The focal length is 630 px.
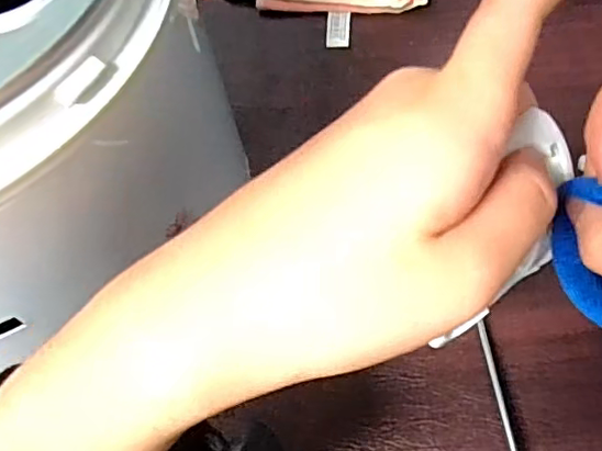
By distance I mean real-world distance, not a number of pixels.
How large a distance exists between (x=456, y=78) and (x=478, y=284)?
0.169 ft

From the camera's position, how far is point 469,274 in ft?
0.475

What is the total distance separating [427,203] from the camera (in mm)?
144

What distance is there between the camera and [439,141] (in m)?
0.148

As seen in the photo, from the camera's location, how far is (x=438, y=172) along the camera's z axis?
0.478 ft

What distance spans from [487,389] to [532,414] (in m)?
0.025

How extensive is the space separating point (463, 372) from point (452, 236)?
0.186 meters

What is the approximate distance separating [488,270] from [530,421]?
0.611ft

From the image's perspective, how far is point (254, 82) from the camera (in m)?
0.420

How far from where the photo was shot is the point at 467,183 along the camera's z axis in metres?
0.145

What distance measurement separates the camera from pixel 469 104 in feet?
0.486

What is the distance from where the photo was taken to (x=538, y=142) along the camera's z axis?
18.5cm

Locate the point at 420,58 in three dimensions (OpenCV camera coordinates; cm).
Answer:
(8.3, -11.4, 41.4)

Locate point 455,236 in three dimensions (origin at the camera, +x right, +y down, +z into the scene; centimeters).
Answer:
(3.8, 0.3, 14.7)

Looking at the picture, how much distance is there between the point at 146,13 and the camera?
8.19 inches

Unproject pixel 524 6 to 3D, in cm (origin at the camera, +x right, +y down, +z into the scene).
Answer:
(5.9, -5.7, 15.3)
